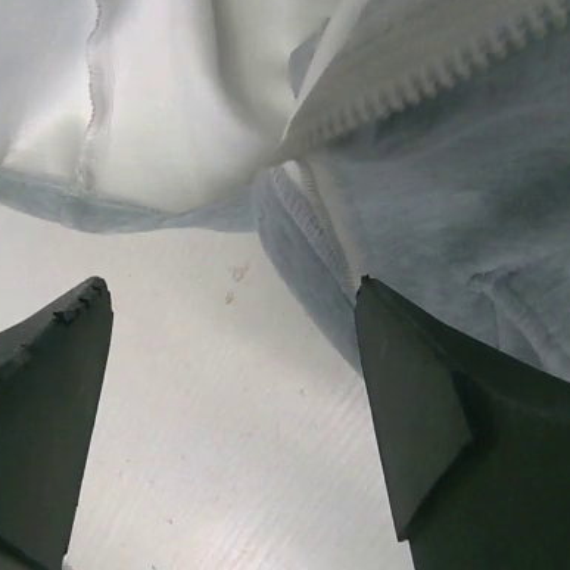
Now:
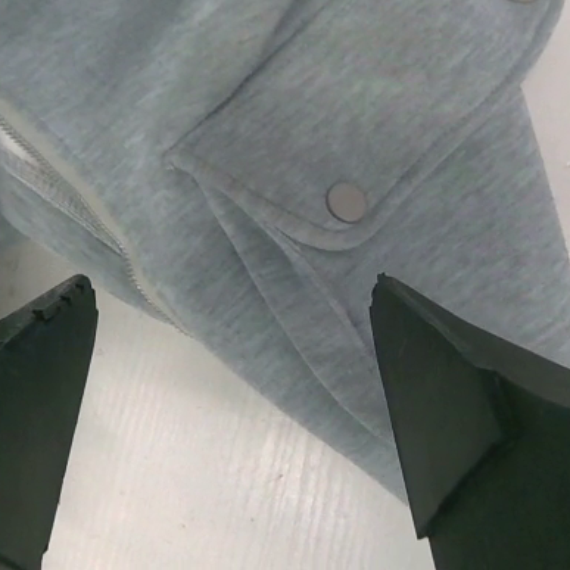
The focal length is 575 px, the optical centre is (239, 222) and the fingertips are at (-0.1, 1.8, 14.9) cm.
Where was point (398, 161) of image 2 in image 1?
out of view
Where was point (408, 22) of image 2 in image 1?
out of view
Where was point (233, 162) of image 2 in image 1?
[553, 313]
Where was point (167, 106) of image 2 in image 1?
[497, 224]
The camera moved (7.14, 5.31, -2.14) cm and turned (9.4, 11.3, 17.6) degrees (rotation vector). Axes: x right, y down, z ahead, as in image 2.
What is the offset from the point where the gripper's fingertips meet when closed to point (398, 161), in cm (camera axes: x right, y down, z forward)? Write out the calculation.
Same point in image 1: out of view, so can't triangulate
Depth ≈ 21.6 cm
Right of the camera = (x - centre x) * depth / focal length = (398 - 239) * 21.6 / 575 = 6.0 cm
Down from the camera = (y - centre y) * depth / focal length = (161 - 222) * 21.6 / 575 = -2.3 cm
Offset = (right, down, depth) - fingertips = (6.0, -2.3, 21.6) - (-0.1, 1.8, 14.9) = (6.1, -4.1, 6.7) cm
Would closing now pinch that exact spot? no
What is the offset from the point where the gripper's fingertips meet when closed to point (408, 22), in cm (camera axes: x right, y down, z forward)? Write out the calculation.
Same point in image 1: out of view, so can't triangulate
Depth ≈ 21.4 cm
Right of the camera = (x - centre x) * depth / focal length = (408 - 239) * 21.4 / 575 = 6.3 cm
Down from the camera = (y - centre y) * depth / focal length = (22 - 222) * 21.4 / 575 = -7.4 cm
Offset = (right, down, depth) - fingertips = (6.3, -7.4, 21.4) - (-0.1, 1.8, 14.9) = (6.4, -9.2, 6.5) cm
Would closing now pinch that exact spot? no
